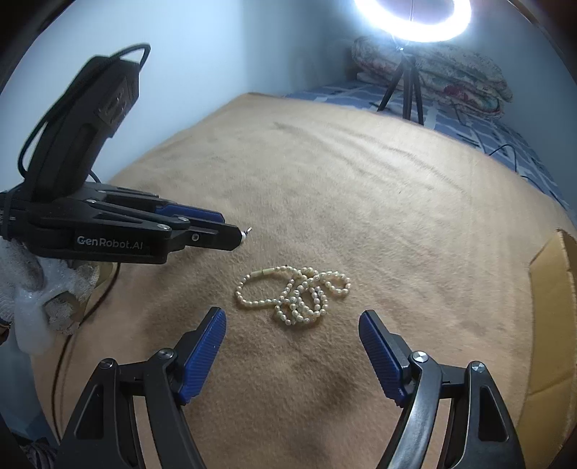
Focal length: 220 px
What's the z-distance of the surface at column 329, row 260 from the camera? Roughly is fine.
17 cm

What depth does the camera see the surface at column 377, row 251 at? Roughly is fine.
17 cm

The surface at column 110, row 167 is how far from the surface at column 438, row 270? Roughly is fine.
55 cm

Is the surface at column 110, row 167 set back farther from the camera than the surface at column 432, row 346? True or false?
true

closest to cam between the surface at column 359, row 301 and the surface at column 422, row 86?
the surface at column 359, row 301

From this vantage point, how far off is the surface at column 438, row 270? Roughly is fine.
15 cm

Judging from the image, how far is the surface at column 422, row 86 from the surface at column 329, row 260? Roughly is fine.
102 cm

